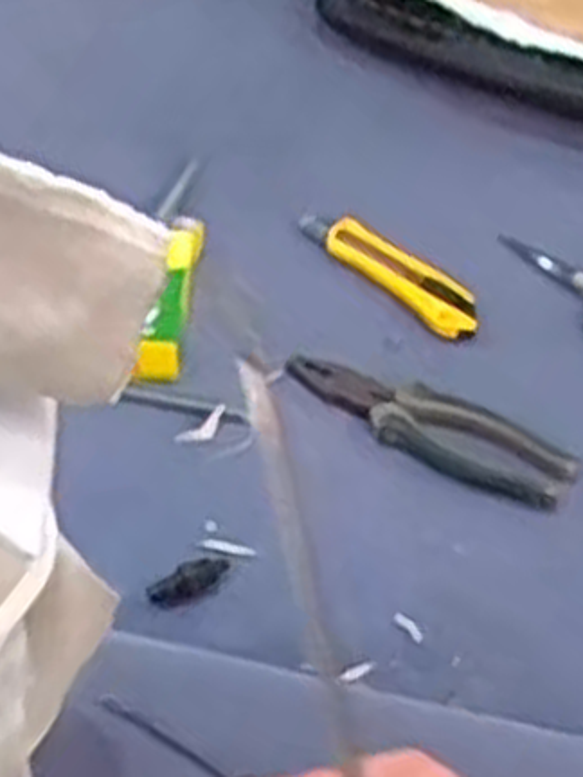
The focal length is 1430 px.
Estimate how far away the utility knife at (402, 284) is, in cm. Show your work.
Edge pixels: (312, 215), (474, 335)
Actual size across the line of sight ≈ 14.2 cm
Apparent size = √((474 - 312)² + (335 - 215)²) = 202 px
Depth = focal length · actual size / apparent size = 1430 · 14.2 / 202 = 100.5 cm
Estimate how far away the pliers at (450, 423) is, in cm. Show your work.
Edge pixels: (292, 355), (565, 492)
Actual size across the line of sight ≈ 19.2 cm
Apparent size = √((565 - 292)² + (492 - 355)²) = 305 px
Depth = focal length · actual size / apparent size = 1430 · 19.2 / 305 = 90.0 cm
